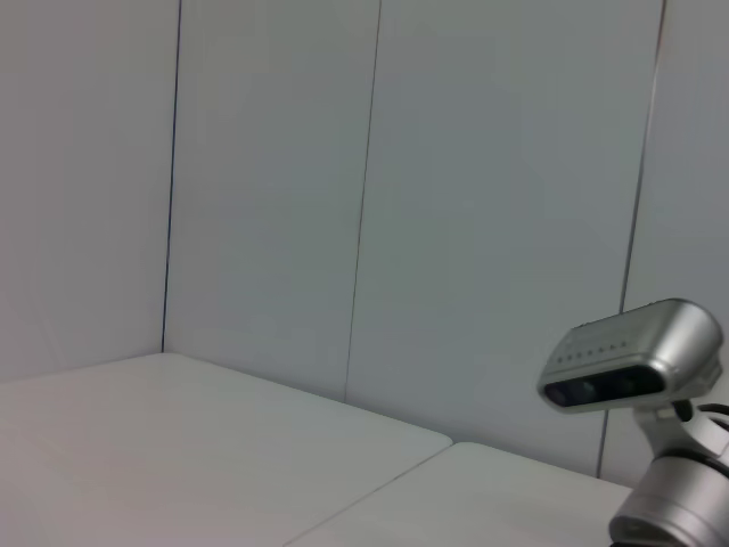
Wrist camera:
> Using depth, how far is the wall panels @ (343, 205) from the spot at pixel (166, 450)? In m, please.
roughly 0.455 metres
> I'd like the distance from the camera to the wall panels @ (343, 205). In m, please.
roughly 1.085 metres
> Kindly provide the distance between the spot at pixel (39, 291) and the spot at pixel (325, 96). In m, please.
roughly 0.525 metres
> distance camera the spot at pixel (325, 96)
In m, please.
roughly 1.090 metres
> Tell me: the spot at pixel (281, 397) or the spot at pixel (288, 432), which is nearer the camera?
the spot at pixel (288, 432)
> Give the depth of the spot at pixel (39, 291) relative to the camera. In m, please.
roughly 1.047 metres
